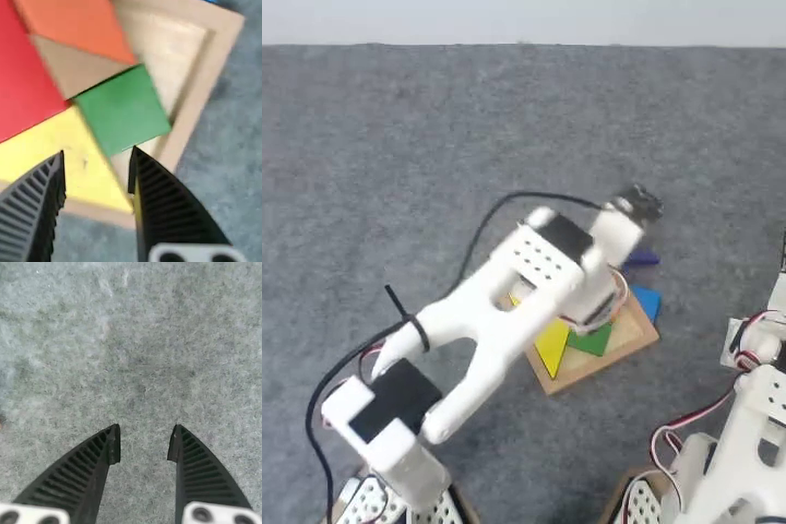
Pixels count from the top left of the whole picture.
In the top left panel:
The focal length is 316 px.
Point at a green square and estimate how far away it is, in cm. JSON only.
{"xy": [124, 110], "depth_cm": 14.4}
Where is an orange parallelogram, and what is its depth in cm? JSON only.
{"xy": [65, 12], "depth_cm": 12.6}
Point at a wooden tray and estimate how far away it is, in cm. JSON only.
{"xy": [223, 38], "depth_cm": 12.8}
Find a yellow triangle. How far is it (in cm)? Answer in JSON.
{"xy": [76, 150], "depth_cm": 15.2}
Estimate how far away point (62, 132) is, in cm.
14.8
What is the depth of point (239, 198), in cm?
16.4
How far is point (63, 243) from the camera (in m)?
0.181
